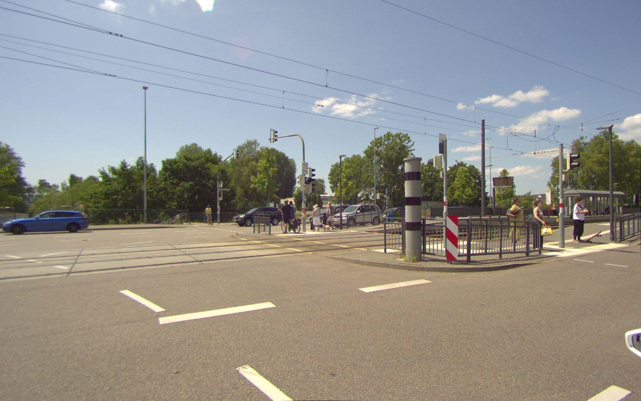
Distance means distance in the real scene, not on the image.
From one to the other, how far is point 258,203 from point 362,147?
2322cm

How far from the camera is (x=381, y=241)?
1172cm

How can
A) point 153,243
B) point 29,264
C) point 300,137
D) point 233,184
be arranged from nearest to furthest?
point 29,264 → point 153,243 → point 300,137 → point 233,184

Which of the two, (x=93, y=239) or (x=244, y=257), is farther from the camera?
(x=93, y=239)

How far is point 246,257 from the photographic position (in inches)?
335

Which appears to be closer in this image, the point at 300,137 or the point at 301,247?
the point at 301,247

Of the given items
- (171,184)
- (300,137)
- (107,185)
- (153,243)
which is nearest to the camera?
(153,243)

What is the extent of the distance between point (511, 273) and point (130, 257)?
8.97 m

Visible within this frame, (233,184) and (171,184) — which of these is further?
(233,184)

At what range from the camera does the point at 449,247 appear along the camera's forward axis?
7.68 metres

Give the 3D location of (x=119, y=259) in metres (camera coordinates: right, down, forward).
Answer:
(-5.04, 1.34, 8.13)

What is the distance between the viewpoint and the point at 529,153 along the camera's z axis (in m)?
12.4

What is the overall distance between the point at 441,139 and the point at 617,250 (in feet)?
20.9

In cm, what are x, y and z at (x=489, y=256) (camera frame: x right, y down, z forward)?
(427, 131, 844)

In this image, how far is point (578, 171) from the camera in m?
74.4

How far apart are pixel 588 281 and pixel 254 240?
32.5 feet

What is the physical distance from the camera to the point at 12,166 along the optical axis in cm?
2625

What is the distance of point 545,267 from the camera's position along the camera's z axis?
24.5 ft

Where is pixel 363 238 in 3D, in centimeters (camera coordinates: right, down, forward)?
(159, 134, 1298)

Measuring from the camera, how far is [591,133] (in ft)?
256

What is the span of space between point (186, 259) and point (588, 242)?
44.8 ft

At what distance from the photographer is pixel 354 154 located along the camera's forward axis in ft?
248

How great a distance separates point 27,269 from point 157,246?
12.8 feet
